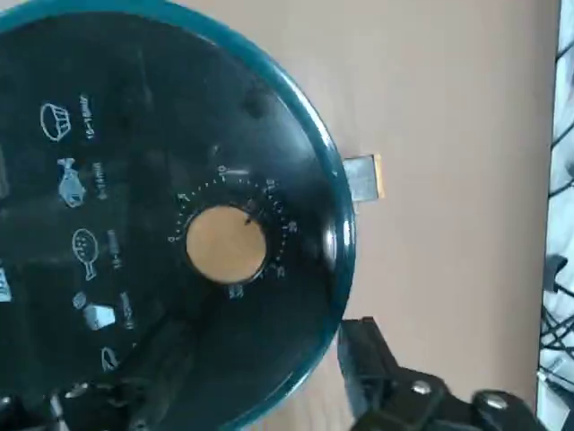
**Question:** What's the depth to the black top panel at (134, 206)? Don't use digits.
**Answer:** one hundred forty-eight millimetres

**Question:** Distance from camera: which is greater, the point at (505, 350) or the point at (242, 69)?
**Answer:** the point at (505, 350)

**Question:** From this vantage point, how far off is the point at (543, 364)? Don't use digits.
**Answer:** four hundred forty-three millimetres

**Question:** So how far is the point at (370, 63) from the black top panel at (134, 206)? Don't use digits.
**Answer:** three hundred thirty millimetres

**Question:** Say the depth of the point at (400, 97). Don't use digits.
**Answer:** three hundred ninety millimetres

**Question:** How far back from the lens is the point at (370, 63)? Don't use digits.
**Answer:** three hundred eighty-five millimetres

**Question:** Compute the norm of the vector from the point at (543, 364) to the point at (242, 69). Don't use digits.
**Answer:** five hundred twenty-three millimetres

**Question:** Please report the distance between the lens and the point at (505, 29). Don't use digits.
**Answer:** three hundred seventy-nine millimetres

